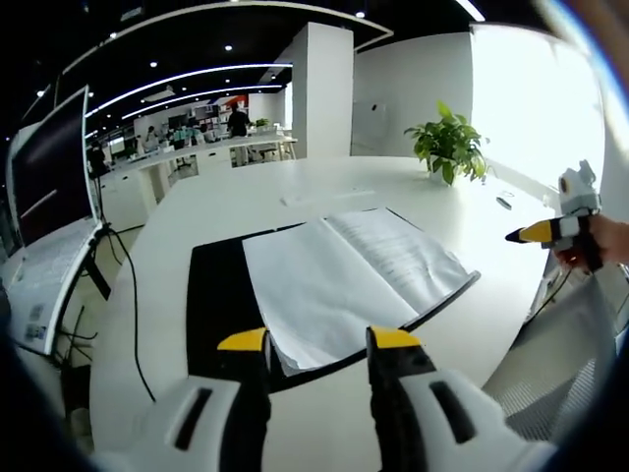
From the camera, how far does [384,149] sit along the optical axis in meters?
3.031

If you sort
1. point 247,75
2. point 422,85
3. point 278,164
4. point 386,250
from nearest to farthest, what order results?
point 386,250, point 278,164, point 422,85, point 247,75

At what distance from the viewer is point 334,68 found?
222.9 cm

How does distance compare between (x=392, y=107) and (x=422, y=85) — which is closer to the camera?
(x=422, y=85)

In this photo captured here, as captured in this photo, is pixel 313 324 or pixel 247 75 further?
pixel 247 75

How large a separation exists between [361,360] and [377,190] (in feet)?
1.914

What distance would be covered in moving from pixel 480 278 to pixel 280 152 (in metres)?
3.582

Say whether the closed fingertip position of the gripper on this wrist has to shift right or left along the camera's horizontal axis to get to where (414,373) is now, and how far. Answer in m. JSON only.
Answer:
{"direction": "right", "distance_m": 0.033}

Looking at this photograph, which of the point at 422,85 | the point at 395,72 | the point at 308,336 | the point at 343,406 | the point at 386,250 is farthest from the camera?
the point at 395,72

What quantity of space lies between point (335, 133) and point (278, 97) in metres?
4.669

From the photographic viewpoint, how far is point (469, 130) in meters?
0.632

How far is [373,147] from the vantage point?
3.224 meters

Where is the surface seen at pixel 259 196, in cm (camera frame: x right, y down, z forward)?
(-17.7, -12.6, 62.3)

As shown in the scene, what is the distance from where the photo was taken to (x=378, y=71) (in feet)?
8.451

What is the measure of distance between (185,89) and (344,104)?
5.375 m

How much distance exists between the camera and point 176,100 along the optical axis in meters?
4.363

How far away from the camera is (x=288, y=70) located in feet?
16.164

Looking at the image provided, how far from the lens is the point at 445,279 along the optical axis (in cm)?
28.8

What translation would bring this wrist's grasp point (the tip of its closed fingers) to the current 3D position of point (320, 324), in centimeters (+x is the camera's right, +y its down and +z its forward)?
(0.2, 5.1, 12.7)

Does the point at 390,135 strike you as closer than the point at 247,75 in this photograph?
Yes

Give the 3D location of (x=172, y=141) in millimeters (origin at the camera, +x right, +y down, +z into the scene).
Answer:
(-3931, -2595, 4190)

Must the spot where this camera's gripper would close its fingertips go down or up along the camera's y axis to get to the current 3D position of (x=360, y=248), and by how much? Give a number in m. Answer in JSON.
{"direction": "up", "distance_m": 0.037}

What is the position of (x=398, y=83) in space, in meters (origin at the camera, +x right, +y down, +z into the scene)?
(1.257, -2.352, 2.350)

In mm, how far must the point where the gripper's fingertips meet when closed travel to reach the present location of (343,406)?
122

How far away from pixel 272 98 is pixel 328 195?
277.31 inches

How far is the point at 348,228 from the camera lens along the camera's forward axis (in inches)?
16.72

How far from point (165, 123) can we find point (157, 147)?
86.6 centimetres
